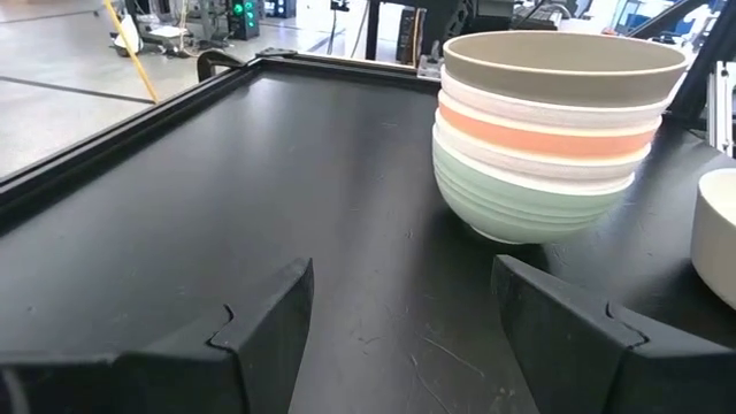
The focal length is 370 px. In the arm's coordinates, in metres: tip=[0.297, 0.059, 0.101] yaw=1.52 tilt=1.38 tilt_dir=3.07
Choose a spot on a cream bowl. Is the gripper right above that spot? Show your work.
Cream bowl: at (714, 223)
Where the gripper would land: below the image
Gap right in the image ≈ 0.227 m
Gap up in the image ≈ 0.127 m
Image right, in the arm's axes = (cos(yaw), sin(yaw)) = (cos(1.52), sin(1.52)) = (0.051, 0.999)
Image up, in the arm's axes = (-sin(yaw), cos(yaw)) = (-0.999, 0.051)
Move = gap right × image right + gap up × image up = 0.227 × (0.051, 0.999) + 0.127 × (-0.999, 0.051) = (-0.115, 0.233) m
Goal = tip + move = (0.297, 0.059) + (-0.115, 0.233) = (0.182, 0.292) m
Distance to move = √((-0.115)² + 0.233²) = 0.260 m
Lined up (within 0.02 m)? 0.260 ≥ 0.02, so no
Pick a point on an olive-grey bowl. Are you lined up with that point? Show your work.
Olive-grey bowl: at (573, 74)
Where the gripper would land: below the image
Gap right in the image ≈ 0.089 m
Gap up in the image ≈ 0.113 m
Image right, in the arm's axes = (cos(yaw), sin(yaw)) = (cos(1.52), sin(1.52)) = (0.051, 0.999)
Image up, in the arm's axes = (-sin(yaw), cos(yaw)) = (-0.999, 0.051)
Move = gap right × image right + gap up × image up = 0.089 × (0.051, 0.999) + 0.113 × (-0.999, 0.051) = (-0.108, 0.095) m
Goal = tip + move = (0.297, 0.059) + (-0.108, 0.095) = (0.189, 0.154) m
Distance to move = √((-0.108)² + 0.095²) = 0.144 m
Lined up (within 0.02 m)? 0.144 ≥ 0.02, so no
